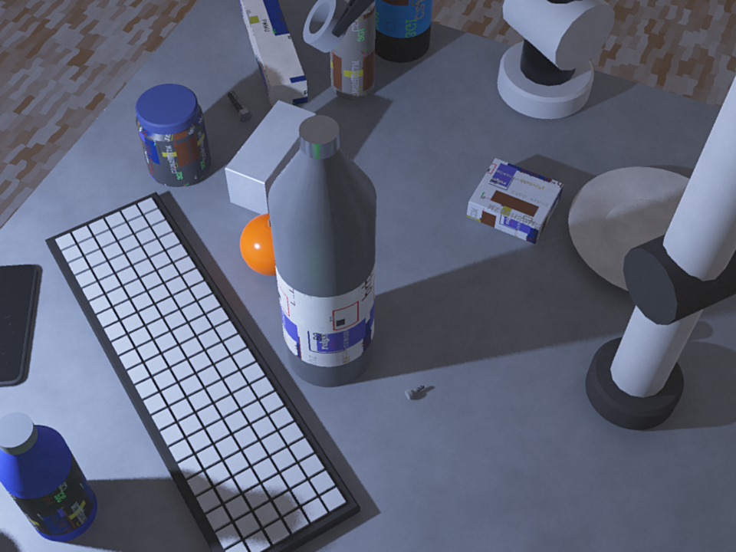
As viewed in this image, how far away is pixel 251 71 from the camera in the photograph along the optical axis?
1203 mm

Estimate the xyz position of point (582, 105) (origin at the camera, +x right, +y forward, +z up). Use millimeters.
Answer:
(259, 1161, 206)

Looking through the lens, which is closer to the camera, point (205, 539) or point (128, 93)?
point (205, 539)

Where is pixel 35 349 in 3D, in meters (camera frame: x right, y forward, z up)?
(-0.333, 0.964, -0.073)

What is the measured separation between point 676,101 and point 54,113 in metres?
1.40

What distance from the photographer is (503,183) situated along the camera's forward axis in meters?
1.06

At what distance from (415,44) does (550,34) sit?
200mm

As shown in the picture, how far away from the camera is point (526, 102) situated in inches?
44.91

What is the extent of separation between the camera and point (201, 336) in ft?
3.13

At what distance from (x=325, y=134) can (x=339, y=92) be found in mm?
471

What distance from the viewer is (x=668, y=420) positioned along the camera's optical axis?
0.92 m

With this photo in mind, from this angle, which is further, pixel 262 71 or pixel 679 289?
pixel 262 71

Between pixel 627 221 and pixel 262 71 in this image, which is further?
pixel 262 71

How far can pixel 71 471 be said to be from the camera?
2.590ft

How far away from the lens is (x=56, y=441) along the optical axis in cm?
77.2

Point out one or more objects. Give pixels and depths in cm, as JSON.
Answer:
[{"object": "jar", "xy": [172, 135], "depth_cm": 102.3}, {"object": "bolt", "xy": [239, 107], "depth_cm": 114.9}]

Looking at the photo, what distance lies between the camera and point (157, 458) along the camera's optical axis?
896 millimetres

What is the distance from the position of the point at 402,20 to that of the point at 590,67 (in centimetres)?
23.5
